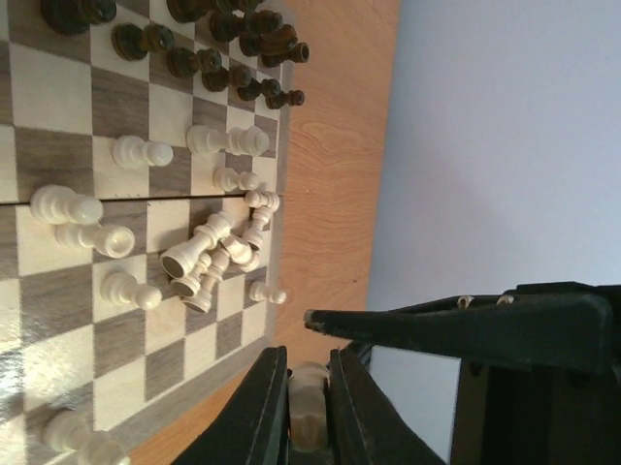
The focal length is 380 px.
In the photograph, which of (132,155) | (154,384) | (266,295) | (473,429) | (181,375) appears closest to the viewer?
(473,429)

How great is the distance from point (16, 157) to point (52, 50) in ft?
0.147

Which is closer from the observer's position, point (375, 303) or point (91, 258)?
point (91, 258)

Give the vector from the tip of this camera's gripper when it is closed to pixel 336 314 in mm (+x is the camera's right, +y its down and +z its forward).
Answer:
(8, -11, 13)

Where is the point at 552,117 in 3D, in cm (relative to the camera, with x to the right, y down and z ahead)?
(39.0, -18.5, 59.6)

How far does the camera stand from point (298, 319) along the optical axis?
0.443m

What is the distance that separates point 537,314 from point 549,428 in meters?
0.042

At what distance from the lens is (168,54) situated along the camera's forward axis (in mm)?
196

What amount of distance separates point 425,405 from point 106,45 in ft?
2.542

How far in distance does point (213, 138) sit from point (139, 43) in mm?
59

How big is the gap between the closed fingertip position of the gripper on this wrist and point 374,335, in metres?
0.021

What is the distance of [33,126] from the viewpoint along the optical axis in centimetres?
14.5

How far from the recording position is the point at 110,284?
181 millimetres

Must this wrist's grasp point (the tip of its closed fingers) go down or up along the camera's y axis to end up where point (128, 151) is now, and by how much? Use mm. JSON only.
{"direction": "up", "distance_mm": 72}

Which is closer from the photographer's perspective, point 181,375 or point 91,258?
point 91,258

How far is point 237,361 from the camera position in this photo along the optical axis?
0.978ft

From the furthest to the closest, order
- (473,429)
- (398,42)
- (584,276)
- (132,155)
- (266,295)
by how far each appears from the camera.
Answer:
1. (398,42)
2. (584,276)
3. (266,295)
4. (132,155)
5. (473,429)

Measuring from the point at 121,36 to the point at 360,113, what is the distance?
400 mm

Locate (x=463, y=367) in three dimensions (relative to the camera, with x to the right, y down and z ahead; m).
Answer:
(0.064, 0.055, 0.155)

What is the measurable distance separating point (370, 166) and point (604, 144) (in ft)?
1.164

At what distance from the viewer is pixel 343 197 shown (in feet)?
1.678

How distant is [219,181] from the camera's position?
238 mm

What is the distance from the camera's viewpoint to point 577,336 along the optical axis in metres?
0.096

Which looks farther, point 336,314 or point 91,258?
point 91,258

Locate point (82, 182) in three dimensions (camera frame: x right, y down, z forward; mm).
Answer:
(-98, -23, 165)

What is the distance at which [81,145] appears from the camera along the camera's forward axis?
16.2 centimetres

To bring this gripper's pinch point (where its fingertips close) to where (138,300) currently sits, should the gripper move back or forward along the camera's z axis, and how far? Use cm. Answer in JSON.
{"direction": "forward", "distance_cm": 7.9}
